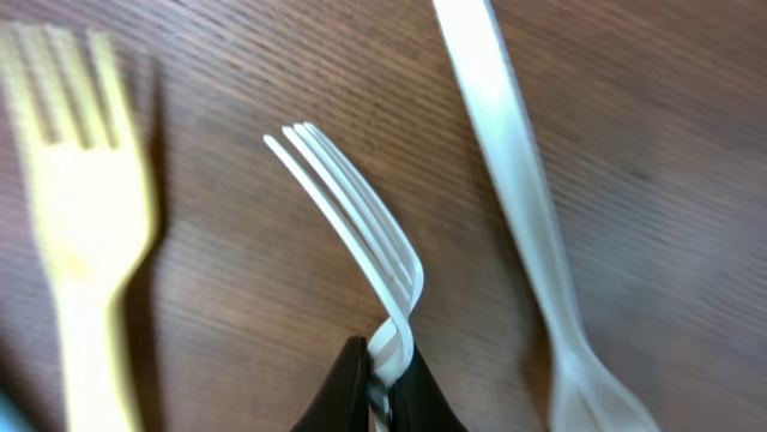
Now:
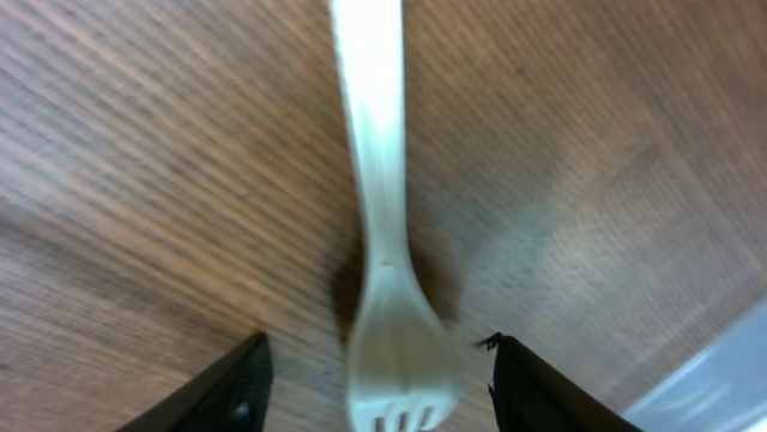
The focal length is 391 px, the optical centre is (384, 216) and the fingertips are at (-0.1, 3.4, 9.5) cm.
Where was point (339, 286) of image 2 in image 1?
[529, 371]
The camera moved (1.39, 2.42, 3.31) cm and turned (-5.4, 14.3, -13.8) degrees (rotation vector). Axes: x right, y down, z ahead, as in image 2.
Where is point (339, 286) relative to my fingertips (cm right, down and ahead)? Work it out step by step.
Same point in image 1: (529, 371)
Lens distortion: small
Corrected for the turn = (529, 371) rotated by (5.4, -14.3, 13.8) degrees = (390, 340)
Shift in y = 340 - 286 = 54 px
Pixels from centre = 340 - 216 = 124 px
Depth = (focal length * move down - pixels from centre * move ahead) / shift = (391 * 2.42 - 124 * 3.31) / 54 = (946.22 - 410.44) / 54 = 535.78 / 54 = 9.9 cm
Right of the camera = (x - centre x) * depth / focal length = (339 - 384) * 9.9 / 391 = -1.1 cm
Down from the camera = (y - centre y) * depth / focal length = (286 - 216) * 9.9 / 391 = 1.8 cm
Offset = (right, down, depth) - fingertips = (-1.1, 1.8, 9.9) - (-0.1, 3.4, 9.5) = (-1.0, -1.6, 0.4) cm
If I closed now, would that point be between the fingertips? maybe
